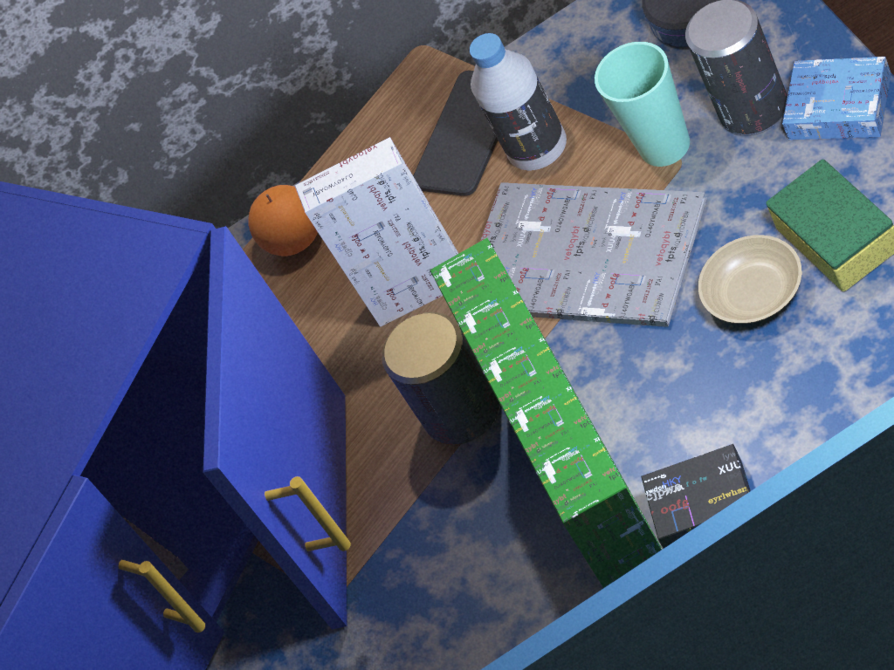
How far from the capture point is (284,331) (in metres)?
2.22

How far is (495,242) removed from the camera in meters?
2.38

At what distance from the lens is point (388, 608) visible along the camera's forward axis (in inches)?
86.91

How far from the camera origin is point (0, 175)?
9.111 ft

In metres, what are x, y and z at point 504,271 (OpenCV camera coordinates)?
(0.047, -0.052, 2.102)

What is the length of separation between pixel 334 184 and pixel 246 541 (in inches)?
12.92

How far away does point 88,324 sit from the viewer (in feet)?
6.99

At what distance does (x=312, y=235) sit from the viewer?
2443mm

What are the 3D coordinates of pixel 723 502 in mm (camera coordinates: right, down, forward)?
(228, 138, 2117)

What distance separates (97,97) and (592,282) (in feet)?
2.33

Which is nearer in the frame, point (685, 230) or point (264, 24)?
point (685, 230)

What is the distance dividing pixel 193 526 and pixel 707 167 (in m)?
0.57

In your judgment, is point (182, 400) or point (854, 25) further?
point (854, 25)

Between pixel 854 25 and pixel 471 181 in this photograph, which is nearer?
pixel 471 181

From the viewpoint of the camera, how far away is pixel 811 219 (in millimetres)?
2230

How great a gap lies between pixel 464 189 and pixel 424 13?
20.53 inches

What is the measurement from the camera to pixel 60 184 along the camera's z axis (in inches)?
111.15

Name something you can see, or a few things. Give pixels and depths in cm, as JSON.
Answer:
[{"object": "box", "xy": [379, 229], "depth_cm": 228.6}, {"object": "cup", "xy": [644, 101], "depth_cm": 228.4}]
